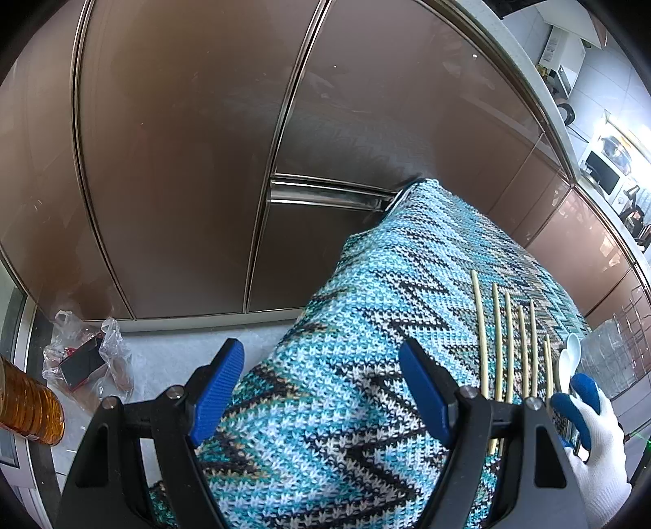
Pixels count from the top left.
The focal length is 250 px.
Which object has the greater depth, the spot at pixel (x=237, y=470) or the spot at pixel (x=132, y=255)?
=> Comparing the spot at pixel (x=237, y=470) with the spot at pixel (x=132, y=255), the object at greater depth is the spot at pixel (x=132, y=255).
Tell me if the spot at pixel (x=279, y=299) is nearer to the camera than 1m.
=> yes
How far from the camera would you say the spot at pixel (x=309, y=85) is?
=> From where the picture was taken, the spot at pixel (x=309, y=85) is about 0.219m away.
How far off is the spot at pixel (x=265, y=89) from whoever took this picture?
=> The spot at pixel (x=265, y=89) appears at a camera distance of 0.207m.
As seen in the photo, which lies farther from the camera: the spot at pixel (x=288, y=451) or the spot at pixel (x=274, y=187)?
=> Of the spot at pixel (x=288, y=451) and the spot at pixel (x=274, y=187), the one with the larger depth is the spot at pixel (x=274, y=187).
How distant is the spot at pixel (x=288, y=451) from the spot at pixel (x=132, y=255)?
=> distance from the spot at pixel (x=132, y=255) to the spot at pixel (x=288, y=451) is roughly 0.369m
How much distance lies between the spot at pixel (x=237, y=470) and the spot at pixel (x=279, y=299), point to point?
=> Measured in 3D, the distance from the spot at pixel (x=237, y=470) to the spot at pixel (x=279, y=299) is 0.463m.
Estimate how far the spot at pixel (x=309, y=85) lies from the spot at pixel (x=265, y=89) in the physical scene.
=> The segment joining the spot at pixel (x=265, y=89) and the spot at pixel (x=309, y=85) has a length of 0.049m.
